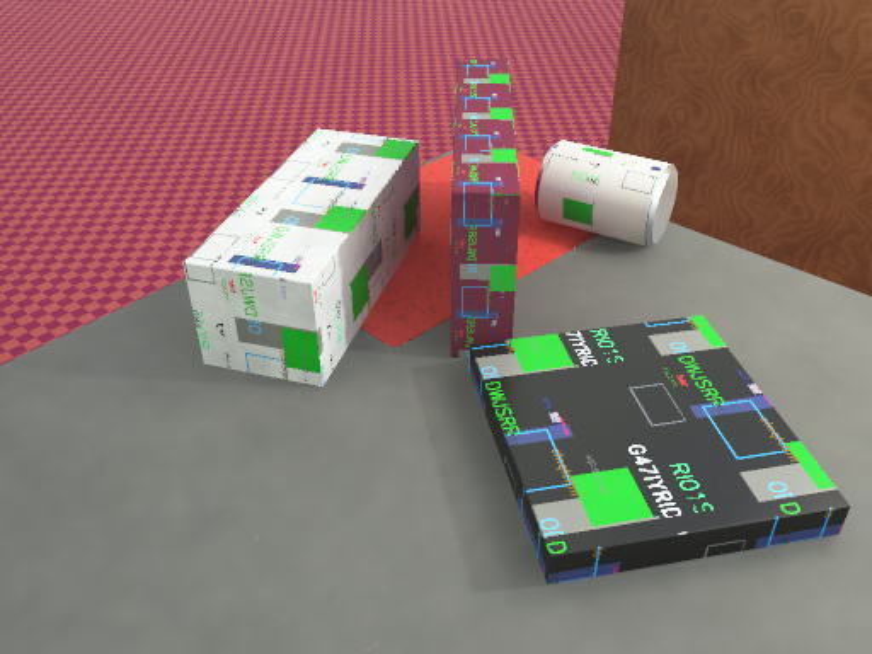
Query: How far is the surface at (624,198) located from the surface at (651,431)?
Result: 26.0 cm
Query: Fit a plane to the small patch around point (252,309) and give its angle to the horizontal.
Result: 90 degrees
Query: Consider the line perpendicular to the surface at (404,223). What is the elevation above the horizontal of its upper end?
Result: 0 degrees
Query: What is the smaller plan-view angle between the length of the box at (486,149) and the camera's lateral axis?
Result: 88 degrees
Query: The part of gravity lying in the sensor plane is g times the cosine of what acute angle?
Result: 36 degrees
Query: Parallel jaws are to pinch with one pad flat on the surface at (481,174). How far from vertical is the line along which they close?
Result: 0 degrees
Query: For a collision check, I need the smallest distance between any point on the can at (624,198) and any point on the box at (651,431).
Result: 11.8 cm
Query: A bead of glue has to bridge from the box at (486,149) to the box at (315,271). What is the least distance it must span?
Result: 3.2 cm
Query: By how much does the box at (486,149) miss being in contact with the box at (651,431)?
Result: 0.7 cm
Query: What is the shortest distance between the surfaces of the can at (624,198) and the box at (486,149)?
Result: 2.6 cm
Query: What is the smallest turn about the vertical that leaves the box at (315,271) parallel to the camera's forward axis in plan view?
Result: 17 degrees
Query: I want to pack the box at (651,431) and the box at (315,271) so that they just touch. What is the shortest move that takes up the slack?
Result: 9.6 cm
